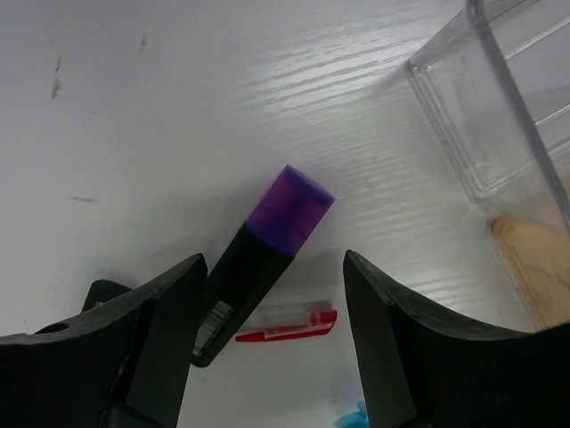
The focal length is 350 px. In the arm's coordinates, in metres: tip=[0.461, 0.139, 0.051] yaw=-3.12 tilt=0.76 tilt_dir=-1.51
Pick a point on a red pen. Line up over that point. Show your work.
Red pen: pixel (276, 323)
Where the gripper would land: (275, 259)
Offset right in the picture ~ -0.002 m
Offset up in the picture ~ -0.037 m
Picture right, in the arm's axes = (cos(yaw), sin(yaw)) = (cos(-3.12), sin(-3.12)) = (-1.000, -0.022)
Picture up, in the arm's axes = (-sin(yaw), cos(yaw)) = (0.022, -1.000)
Move = offset right * picture right + offset up * picture up = -0.002 * (-1.000, -0.022) + (-0.037) * (0.022, -1.000) = (0.001, 0.037) m
Target = tip + move = (0.461, 0.139) + (0.001, 0.037) = (0.462, 0.176) m
Length of the move = sqrt(0.001**2 + 0.037**2) = 0.037 m
Lined up to begin with (within 0.02 m)? 0.037 >= 0.02, so no
